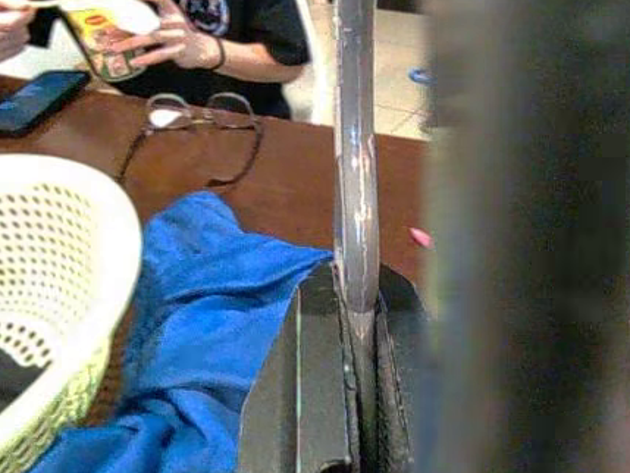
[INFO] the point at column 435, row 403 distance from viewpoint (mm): 67
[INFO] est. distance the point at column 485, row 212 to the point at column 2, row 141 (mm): 719
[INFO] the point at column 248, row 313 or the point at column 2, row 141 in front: point at column 248, row 313
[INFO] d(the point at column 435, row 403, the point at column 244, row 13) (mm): 868
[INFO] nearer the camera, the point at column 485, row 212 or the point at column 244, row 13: point at column 485, row 212
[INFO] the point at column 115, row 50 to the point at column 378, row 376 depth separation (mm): 599
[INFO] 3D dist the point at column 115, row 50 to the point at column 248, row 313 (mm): 473
